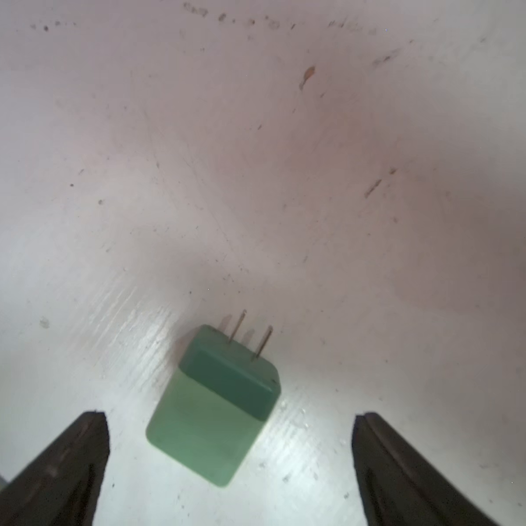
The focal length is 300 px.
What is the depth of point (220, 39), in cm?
13.7
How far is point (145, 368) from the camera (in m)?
0.142
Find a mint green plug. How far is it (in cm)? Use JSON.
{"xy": [216, 406], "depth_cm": 11.4}
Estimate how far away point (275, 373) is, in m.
0.126
